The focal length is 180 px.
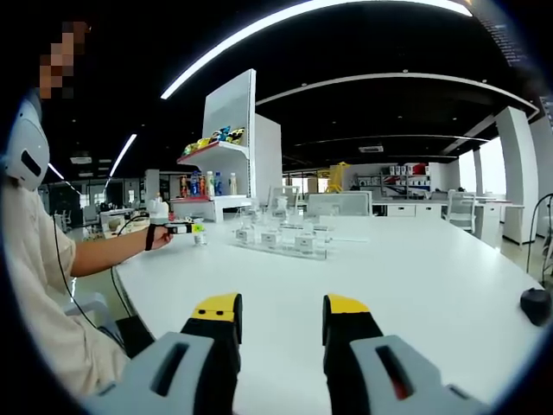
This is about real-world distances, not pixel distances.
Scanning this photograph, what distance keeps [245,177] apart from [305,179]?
4.356 m

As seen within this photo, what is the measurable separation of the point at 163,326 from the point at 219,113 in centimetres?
180.8

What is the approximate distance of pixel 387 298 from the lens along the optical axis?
22.6 centimetres

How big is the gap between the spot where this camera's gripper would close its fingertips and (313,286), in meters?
0.201

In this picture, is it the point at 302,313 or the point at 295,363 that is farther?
the point at 302,313

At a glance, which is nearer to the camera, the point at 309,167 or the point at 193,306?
the point at 193,306

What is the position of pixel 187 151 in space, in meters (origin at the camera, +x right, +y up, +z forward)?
(-0.885, 0.525, 1.462)

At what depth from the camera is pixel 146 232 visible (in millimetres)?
443

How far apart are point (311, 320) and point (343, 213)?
3.681 ft

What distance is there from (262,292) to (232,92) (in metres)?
1.728

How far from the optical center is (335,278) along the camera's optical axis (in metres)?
0.326

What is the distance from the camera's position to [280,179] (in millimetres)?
3914

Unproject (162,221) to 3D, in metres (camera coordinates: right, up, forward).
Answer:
(-0.369, -0.041, 0.472)

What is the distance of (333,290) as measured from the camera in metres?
0.284

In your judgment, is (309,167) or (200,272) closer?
(200,272)

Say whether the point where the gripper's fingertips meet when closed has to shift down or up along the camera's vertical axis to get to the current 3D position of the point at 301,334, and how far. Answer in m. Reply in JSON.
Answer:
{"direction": "down", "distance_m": 0.096}

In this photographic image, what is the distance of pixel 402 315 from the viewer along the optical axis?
0.581 feet

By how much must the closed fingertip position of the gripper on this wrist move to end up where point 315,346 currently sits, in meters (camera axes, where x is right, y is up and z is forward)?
(0.025, -0.097, 0.029)

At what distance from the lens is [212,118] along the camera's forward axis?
1602mm

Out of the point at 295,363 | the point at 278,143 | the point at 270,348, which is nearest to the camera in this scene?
the point at 295,363

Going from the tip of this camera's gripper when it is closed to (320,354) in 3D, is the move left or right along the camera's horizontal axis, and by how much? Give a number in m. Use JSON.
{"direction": "right", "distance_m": 0.028}

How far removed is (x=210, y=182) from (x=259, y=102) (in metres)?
2.711

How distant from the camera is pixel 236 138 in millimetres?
1335

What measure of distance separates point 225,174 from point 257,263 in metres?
1.206

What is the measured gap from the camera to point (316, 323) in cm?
19.8

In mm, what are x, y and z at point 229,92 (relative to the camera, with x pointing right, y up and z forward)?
(-516, 1126, 1448)

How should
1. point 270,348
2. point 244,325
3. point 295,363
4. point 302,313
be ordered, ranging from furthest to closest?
1. point 302,313
2. point 244,325
3. point 270,348
4. point 295,363
